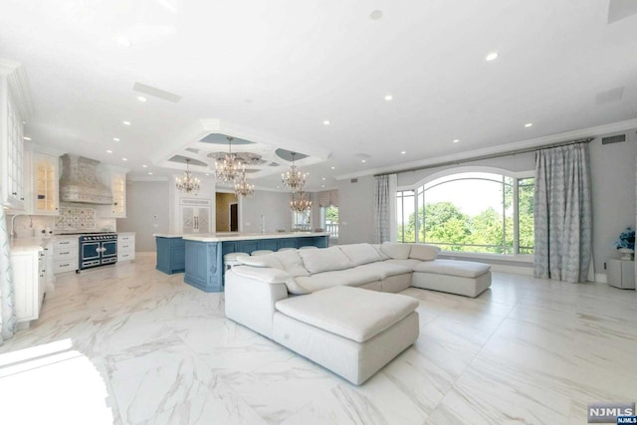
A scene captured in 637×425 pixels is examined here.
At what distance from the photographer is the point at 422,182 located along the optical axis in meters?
7.49

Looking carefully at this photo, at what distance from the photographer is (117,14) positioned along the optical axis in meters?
2.11

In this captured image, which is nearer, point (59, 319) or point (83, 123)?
point (59, 319)

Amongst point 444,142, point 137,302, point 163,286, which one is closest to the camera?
point 137,302

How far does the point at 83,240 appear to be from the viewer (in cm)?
625

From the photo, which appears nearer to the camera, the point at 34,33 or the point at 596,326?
the point at 34,33

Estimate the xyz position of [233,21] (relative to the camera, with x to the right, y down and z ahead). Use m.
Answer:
(-0.75, -1.67, 2.19)

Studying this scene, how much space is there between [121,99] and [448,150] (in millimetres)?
6685

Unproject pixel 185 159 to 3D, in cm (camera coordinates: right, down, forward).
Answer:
(-354, -141, 666)

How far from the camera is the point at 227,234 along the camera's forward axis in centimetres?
575

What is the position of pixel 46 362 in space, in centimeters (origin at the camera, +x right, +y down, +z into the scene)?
(-240, 132, 220)

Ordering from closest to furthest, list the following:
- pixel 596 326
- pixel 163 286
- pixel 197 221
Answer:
1. pixel 596 326
2. pixel 163 286
3. pixel 197 221

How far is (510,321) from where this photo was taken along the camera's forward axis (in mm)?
3080

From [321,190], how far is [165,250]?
7829mm

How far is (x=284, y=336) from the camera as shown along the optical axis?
7.80 ft

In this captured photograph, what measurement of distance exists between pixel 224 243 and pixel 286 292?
2.81m

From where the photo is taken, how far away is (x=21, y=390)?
6.05 ft

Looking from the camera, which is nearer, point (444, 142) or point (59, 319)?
point (59, 319)

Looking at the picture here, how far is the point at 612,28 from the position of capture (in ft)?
7.66

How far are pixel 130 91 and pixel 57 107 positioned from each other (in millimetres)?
1622

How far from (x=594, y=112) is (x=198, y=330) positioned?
6.87 metres

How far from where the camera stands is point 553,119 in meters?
4.47

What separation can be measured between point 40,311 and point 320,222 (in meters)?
10.2
